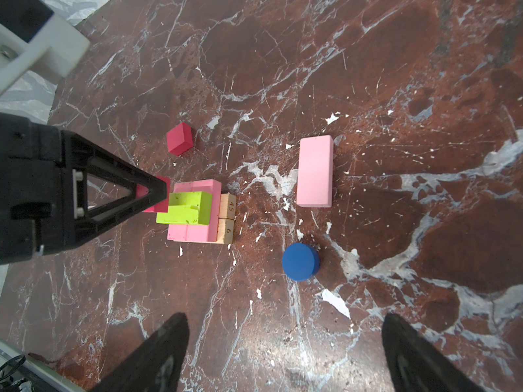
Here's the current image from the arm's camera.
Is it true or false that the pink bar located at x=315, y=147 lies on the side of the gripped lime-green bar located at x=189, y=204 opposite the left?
True
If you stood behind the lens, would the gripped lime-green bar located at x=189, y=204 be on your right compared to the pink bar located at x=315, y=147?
No
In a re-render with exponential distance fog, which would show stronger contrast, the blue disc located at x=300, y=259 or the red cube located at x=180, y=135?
The blue disc
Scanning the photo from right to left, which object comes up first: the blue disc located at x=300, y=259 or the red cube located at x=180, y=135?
The blue disc
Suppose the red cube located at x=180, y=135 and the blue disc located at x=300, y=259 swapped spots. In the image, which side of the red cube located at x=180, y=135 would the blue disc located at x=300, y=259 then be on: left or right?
Left
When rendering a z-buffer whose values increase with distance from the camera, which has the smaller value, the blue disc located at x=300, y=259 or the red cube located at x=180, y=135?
The blue disc
